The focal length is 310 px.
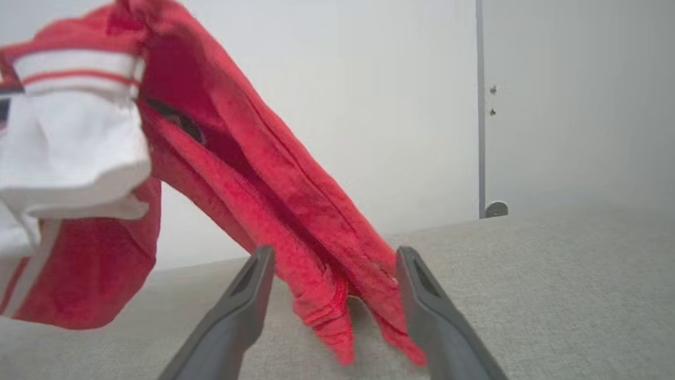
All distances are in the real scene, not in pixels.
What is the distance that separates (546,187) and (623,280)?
0.378 meters

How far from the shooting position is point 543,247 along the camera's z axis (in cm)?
30.6

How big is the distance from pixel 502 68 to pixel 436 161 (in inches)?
7.14

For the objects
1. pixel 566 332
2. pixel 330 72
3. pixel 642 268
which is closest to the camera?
pixel 566 332

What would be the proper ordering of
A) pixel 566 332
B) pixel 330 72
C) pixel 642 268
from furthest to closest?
pixel 330 72
pixel 642 268
pixel 566 332

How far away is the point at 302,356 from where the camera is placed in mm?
228

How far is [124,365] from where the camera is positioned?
25.8 centimetres

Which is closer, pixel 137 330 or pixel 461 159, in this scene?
pixel 137 330

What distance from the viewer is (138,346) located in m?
0.279

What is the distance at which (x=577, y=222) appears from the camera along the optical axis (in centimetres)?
34.1

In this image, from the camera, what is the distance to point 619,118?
541 millimetres

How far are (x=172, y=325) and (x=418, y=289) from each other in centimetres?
30.3

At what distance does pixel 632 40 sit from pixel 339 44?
47.8 centimetres

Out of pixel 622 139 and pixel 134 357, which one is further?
pixel 622 139

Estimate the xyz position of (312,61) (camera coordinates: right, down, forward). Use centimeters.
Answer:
(-4.0, -19.8, 48.3)

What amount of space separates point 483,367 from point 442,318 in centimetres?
1.5

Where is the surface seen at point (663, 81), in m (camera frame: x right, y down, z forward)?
(0.557, -0.186, 0.519)

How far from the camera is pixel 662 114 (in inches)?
21.15

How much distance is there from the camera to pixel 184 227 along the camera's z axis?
57.7 centimetres

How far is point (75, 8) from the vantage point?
46.1 centimetres

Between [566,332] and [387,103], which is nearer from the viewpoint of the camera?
[566,332]

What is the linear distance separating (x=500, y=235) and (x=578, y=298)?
0.107 meters

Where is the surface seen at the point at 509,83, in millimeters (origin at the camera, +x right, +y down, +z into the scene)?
(284, -177, 521)
